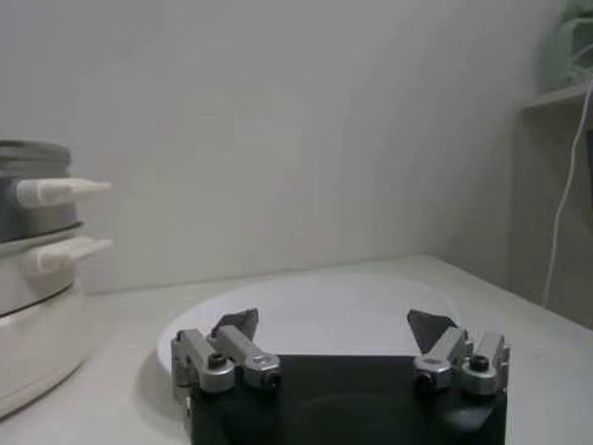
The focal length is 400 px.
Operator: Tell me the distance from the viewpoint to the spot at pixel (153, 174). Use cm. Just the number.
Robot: 70.0
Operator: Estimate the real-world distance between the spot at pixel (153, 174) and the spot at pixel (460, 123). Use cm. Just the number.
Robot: 59.8
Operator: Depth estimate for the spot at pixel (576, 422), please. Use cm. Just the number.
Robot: 27.1
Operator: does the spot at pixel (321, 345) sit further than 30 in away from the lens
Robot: Nope.
